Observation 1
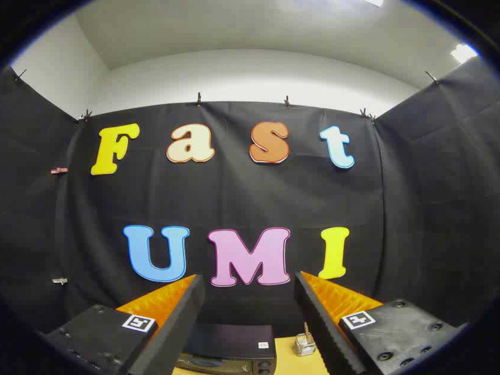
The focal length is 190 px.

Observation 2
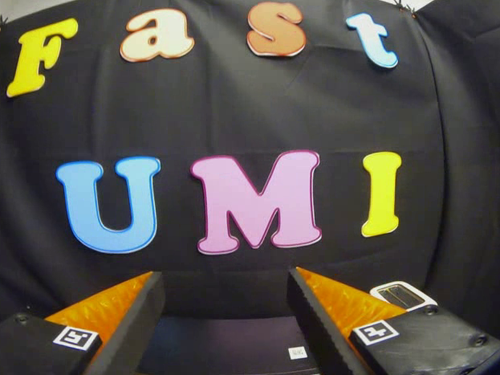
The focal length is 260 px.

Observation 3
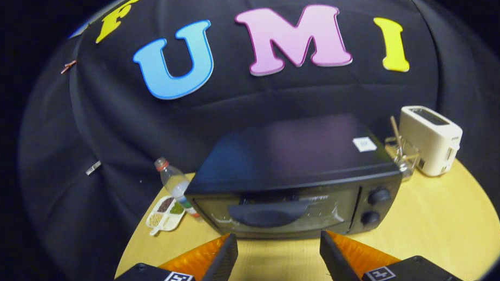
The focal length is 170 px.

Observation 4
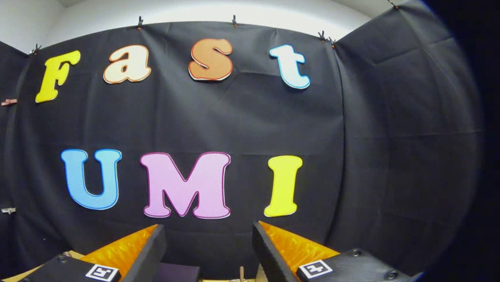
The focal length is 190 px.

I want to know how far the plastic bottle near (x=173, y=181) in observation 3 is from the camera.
around 37.1 centimeters

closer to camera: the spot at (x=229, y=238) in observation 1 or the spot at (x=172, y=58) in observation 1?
the spot at (x=229, y=238) in observation 1

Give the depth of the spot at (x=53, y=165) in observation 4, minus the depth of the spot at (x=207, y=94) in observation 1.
-46.2 centimeters

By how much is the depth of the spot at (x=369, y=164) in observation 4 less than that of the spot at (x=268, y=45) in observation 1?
39.6 centimeters

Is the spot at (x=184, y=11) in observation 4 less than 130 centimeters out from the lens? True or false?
true

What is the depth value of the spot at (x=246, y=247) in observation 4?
around 72.6 centimeters

